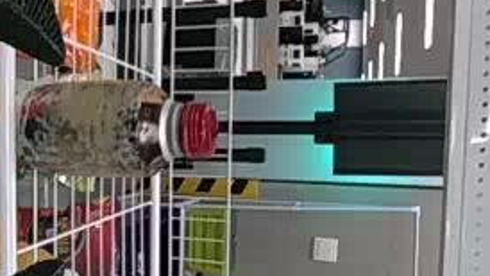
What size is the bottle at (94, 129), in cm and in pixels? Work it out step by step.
True size ≈ 13.2 cm
Endpoints: (18, 129), (217, 129)
Apparent size = 217 − 18 = 199 px
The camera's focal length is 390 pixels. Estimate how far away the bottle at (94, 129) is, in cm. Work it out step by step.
Depth = focal length × true size ÷ apparent size = 390 × 13.2 ÷ 199 = 25.9 cm
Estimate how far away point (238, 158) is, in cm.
168.3
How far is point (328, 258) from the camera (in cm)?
203.6
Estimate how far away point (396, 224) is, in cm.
193.7
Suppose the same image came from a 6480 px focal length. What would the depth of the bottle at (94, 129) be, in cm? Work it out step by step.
Depth = focal length × true size ÷ apparent size = 6480 × 13.2 ÷ 199 = 429.8 cm
